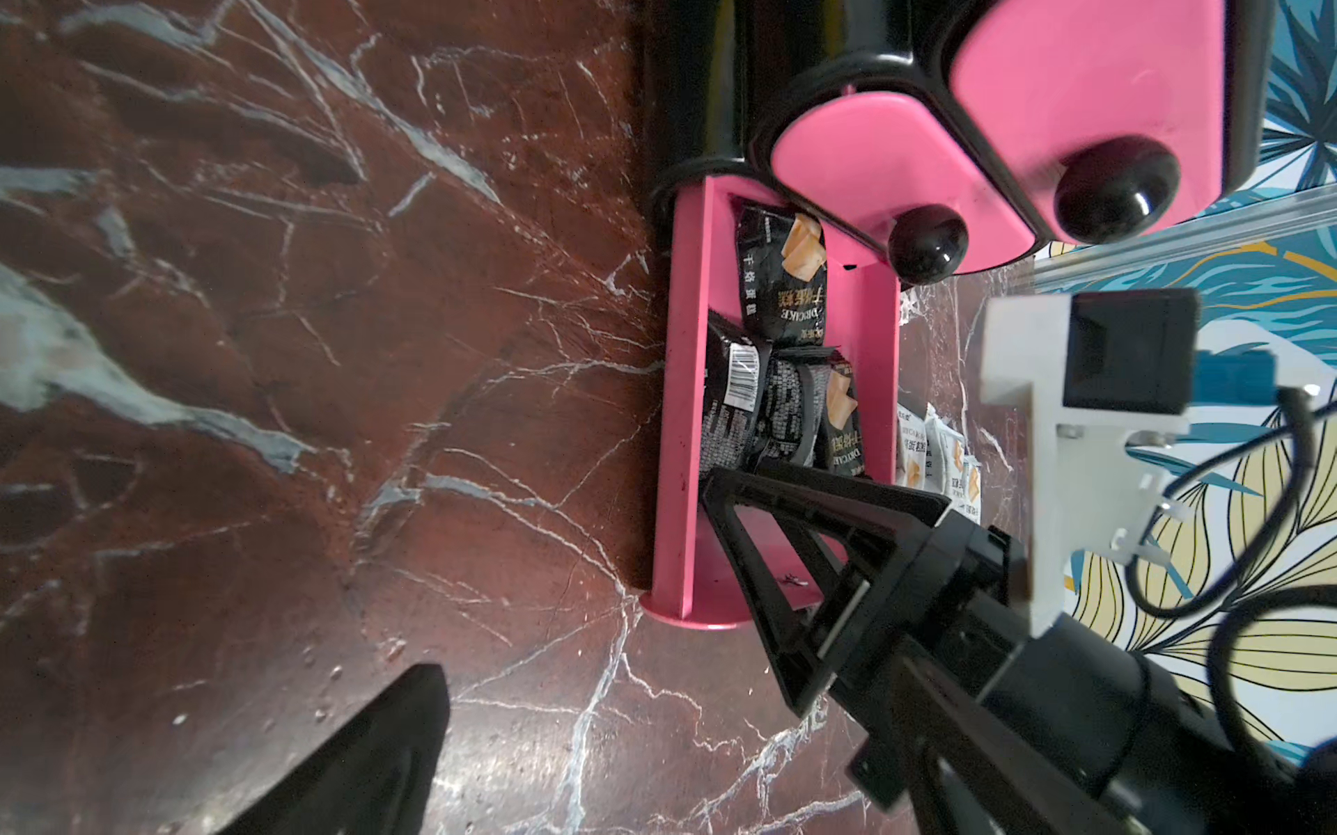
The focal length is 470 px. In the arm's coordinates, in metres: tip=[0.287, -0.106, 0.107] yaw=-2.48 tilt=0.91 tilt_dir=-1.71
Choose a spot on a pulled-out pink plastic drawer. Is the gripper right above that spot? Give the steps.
Pulled-out pink plastic drawer: at (693, 598)
Spot straight below the gripper: (485, 594)
Gap right in the image ≈ 0.075 m
Gap up in the image ≈ -0.010 m
Image right, in the arm's axes = (cos(yaw), sin(yaw)) = (cos(-2.48), sin(-2.48)) = (-0.789, -0.614)
Image up, in the arm's axes = (-sin(yaw), cos(yaw)) = (0.614, -0.789)
Move = gap right × image right + gap up × image up = 0.075 × (-0.789, -0.614) + (-0.010) × (0.614, -0.789) = (-0.065, -0.038) m
Goal = tip + move = (0.287, -0.106) + (-0.065, -0.038) = (0.222, -0.144) m
Distance to move = √((-0.065)² + (-0.038)²) = 0.075 m
Lined up (within 0.02 m)? 0.075 ≥ 0.02, so no
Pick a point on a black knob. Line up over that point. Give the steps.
Black knob: at (1121, 181)
Spot straight below the gripper: (485, 594)
Gap right in the image ≈ 0.132 m
Gap up in the image ≈ 0.124 m
Image right, in the arm's axes = (cos(yaw), sin(yaw)) = (cos(-2.48), sin(-2.48)) = (-0.789, -0.614)
Image up, in the arm's axes = (-sin(yaw), cos(yaw)) = (0.614, -0.789)
Move = gap right × image right + gap up × image up = 0.132 × (-0.789, -0.614) + 0.124 × (0.614, -0.789) = (-0.028, -0.179) m
Goal = tip + move = (0.287, -0.106) + (-0.028, -0.179) = (0.259, -0.285) m
Distance to move = √((-0.028)² + (-0.179)²) = 0.181 m
Lined up before moving (within 0.02 m)? 0.181 ≥ 0.02, so no
